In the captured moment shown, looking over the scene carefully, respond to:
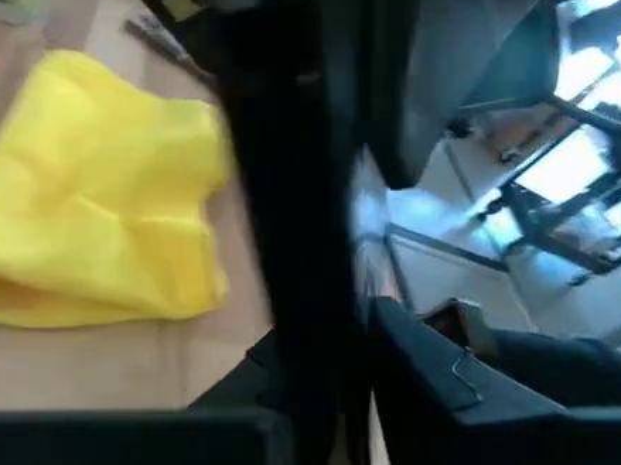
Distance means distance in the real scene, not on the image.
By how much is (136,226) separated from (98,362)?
0.07 meters

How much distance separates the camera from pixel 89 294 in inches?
8.46

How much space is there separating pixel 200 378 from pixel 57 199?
0.399 ft

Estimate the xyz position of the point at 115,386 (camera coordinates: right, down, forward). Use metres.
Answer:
(-0.095, 0.075, 0.218)

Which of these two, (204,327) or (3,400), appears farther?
(204,327)

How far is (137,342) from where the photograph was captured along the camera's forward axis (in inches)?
9.39

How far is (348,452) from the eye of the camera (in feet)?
0.23

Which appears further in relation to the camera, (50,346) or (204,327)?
(204,327)

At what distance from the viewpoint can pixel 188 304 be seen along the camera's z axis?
0.811 ft

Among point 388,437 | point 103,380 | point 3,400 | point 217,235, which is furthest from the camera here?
point 217,235

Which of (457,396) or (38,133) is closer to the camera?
(457,396)

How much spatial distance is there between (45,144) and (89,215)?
58mm

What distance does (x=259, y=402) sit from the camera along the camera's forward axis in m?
0.06

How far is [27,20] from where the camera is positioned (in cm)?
33.4

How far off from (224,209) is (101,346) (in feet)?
0.45

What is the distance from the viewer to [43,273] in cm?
20.5

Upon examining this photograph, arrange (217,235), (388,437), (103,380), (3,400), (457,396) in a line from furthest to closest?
(217,235)
(103,380)
(3,400)
(388,437)
(457,396)

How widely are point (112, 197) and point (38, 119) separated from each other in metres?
0.07

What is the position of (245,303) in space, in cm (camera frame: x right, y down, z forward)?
(-4.2, 4.5, 29.2)

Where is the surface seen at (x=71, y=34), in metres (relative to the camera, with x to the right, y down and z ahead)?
(-0.191, -0.158, 0.362)

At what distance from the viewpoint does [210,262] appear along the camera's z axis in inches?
10.63

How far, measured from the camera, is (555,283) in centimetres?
258.5

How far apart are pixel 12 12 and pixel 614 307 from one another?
282.5 centimetres
